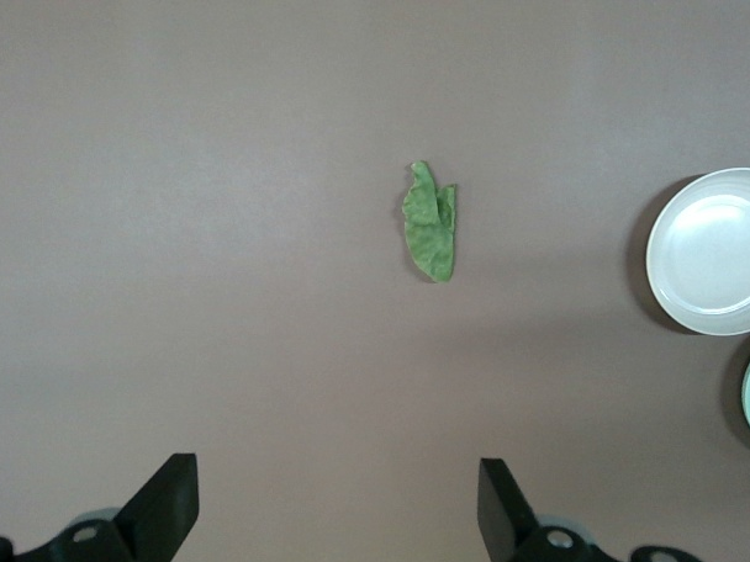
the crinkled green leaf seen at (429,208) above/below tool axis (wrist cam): up: 13.6 centimeters
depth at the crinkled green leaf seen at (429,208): 57.0 centimeters
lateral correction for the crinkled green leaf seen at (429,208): right
